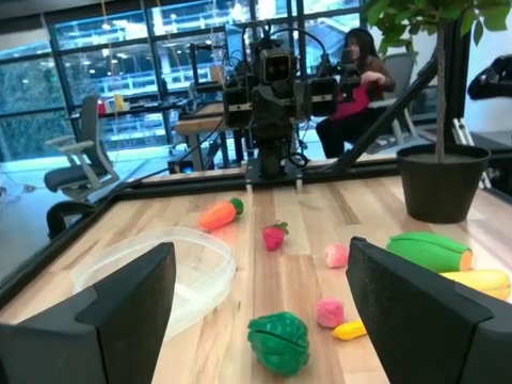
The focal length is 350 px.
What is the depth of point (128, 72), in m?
4.41
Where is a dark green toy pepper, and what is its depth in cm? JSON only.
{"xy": [278, 331], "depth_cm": 28.6}
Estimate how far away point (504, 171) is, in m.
0.72
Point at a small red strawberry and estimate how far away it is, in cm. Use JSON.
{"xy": [276, 230], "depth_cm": 50.0}
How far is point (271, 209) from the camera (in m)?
0.65
